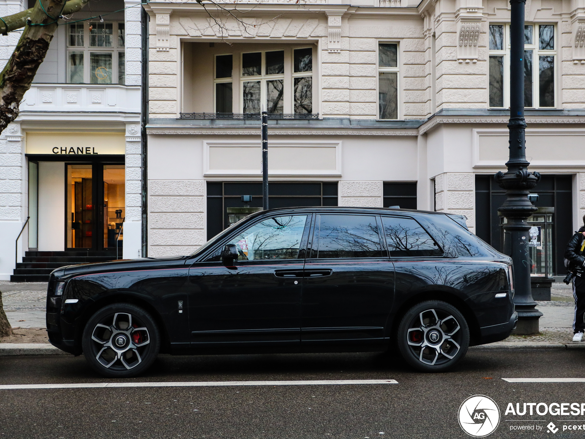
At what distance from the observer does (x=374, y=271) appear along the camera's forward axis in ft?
19.6

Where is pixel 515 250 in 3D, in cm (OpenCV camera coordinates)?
(317, 44, 828)

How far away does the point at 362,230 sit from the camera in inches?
243

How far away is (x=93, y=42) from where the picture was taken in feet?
61.2

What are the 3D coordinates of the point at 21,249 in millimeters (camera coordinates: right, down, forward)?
(-8185, 907, 17358)

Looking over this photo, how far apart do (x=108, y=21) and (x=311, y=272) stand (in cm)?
1575

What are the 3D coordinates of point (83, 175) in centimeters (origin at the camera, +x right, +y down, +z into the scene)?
(-667, -142, 1839)

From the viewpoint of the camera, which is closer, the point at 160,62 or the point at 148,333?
the point at 148,333

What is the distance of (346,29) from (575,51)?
21.0ft

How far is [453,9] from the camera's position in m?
15.9

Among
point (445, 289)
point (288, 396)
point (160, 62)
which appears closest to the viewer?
point (288, 396)

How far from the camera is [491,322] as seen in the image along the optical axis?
6103mm

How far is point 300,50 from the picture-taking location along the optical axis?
1801 centimetres

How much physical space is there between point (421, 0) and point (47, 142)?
1205 cm

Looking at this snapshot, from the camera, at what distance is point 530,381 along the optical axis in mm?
5646

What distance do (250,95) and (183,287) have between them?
43.7 feet

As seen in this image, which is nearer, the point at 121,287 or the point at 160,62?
the point at 121,287

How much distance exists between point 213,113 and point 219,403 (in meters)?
14.0

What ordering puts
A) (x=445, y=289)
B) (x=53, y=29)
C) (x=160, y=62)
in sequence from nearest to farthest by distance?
(x=445, y=289)
(x=53, y=29)
(x=160, y=62)

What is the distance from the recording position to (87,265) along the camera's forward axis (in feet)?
19.8

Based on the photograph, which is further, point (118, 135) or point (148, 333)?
point (118, 135)

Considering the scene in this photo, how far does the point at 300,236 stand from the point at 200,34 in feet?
41.8

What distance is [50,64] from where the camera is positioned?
1849cm
